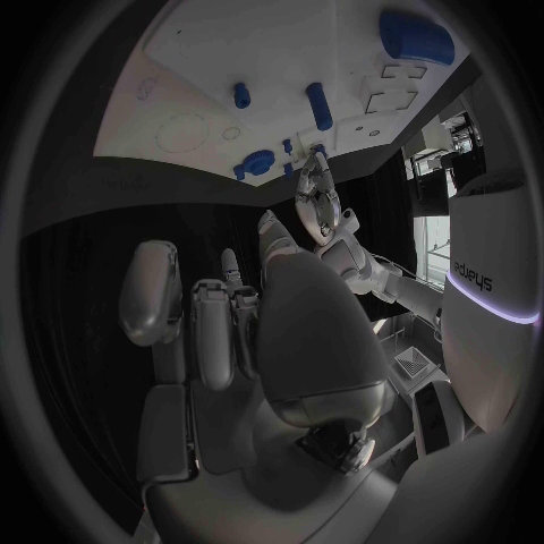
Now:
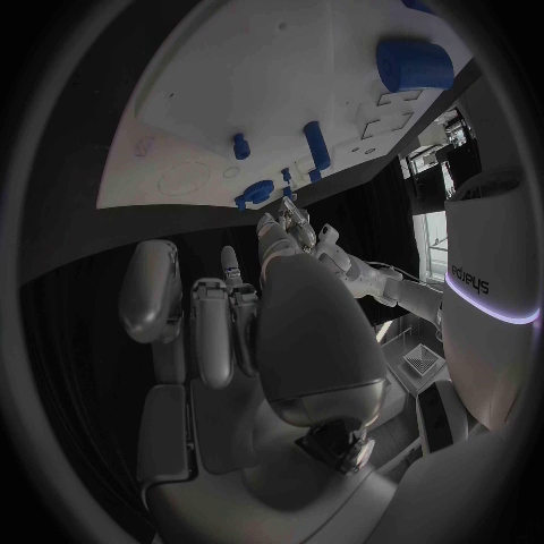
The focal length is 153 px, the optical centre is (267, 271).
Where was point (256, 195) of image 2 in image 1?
[256, 165]
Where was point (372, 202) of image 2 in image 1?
[373, 198]
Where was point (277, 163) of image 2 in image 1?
[278, 130]
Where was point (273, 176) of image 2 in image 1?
[274, 146]
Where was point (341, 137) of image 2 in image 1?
[345, 113]
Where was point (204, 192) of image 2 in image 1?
[203, 153]
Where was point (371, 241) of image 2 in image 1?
[370, 237]
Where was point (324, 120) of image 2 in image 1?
[328, 85]
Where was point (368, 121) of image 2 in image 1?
[373, 93]
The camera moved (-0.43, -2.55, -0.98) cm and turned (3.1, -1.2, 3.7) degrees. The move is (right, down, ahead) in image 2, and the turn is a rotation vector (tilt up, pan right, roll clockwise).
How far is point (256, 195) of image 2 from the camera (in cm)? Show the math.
Same point in image 1: (256, 165)
Lens distortion: too large to triangulate
Depth by eye ≈ 26.9 cm
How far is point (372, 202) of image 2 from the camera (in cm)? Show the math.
Same point in image 1: (373, 198)
Lens distortion: too large to triangulate
Depth by eye ≈ 115.6 cm
